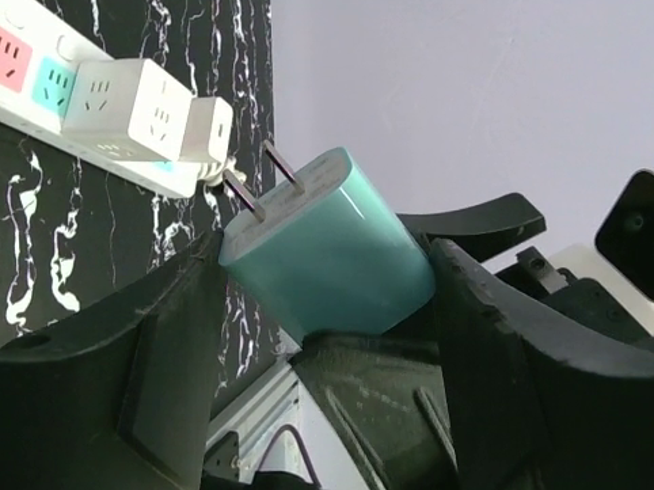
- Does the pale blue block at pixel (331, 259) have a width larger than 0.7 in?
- yep
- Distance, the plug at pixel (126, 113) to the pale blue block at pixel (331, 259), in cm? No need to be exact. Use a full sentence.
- A string stretched from the plug at pixel (126, 113) to the pale blue block at pixel (331, 259) would measure 27 cm.
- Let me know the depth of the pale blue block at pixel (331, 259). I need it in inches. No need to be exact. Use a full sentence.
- The pale blue block at pixel (331, 259) has a depth from the camera of 5 in.
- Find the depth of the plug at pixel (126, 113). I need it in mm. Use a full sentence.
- From where the picture was taken, the plug at pixel (126, 113) is about 352 mm away.
